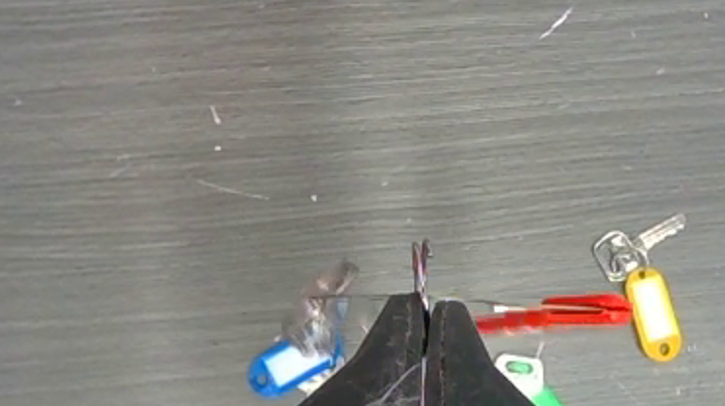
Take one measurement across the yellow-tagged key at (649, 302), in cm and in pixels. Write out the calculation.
True size ≈ 4.8 cm
Edges: (639, 268), (667, 360)
Size in the image = √((667 - 639)² + (360 - 268)²) = 96 px
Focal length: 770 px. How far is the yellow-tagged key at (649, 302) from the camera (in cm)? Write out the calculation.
Depth = focal length × true size / size in the image = 770 × 4.8 / 96 = 38.5 cm
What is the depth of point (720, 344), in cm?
39.2
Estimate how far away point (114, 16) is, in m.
0.398
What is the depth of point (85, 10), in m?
0.398
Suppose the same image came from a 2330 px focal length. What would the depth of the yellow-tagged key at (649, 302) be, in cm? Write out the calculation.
Depth = focal length × true size / size in the image = 2330 × 4.8 / 96 = 116.5 cm
